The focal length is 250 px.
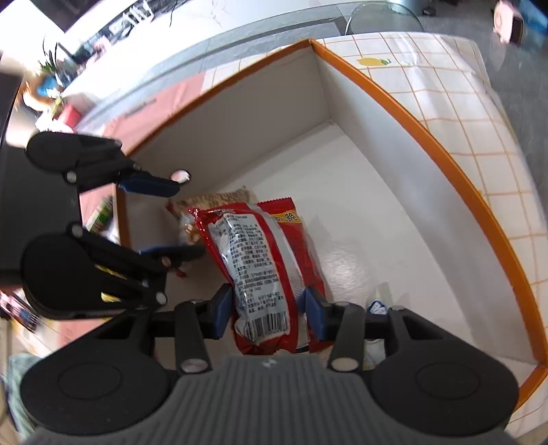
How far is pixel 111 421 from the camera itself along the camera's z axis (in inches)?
1.27

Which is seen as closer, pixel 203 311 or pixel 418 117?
pixel 203 311

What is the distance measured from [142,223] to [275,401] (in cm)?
21.0

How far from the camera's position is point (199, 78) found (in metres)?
0.402

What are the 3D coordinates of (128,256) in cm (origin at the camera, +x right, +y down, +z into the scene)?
(-8.8, 1.6, 14.0)

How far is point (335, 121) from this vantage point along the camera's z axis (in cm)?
25.9

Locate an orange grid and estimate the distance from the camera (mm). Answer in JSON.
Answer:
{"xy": [445, 86], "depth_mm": 237}

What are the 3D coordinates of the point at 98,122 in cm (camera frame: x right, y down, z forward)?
(-125.5, -79.0, 143.9)

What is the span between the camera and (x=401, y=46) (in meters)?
0.281

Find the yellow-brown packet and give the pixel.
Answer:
(219,199)

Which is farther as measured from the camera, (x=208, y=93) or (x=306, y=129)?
(x=306, y=129)

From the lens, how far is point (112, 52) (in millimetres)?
1195

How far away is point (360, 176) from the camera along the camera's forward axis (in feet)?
0.797

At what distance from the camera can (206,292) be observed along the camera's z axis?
0.250m

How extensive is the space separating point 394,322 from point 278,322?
0.212 ft

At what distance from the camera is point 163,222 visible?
0.249 m

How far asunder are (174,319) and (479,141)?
1.065 feet

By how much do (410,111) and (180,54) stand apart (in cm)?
164.5

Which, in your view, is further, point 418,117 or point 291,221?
point 418,117
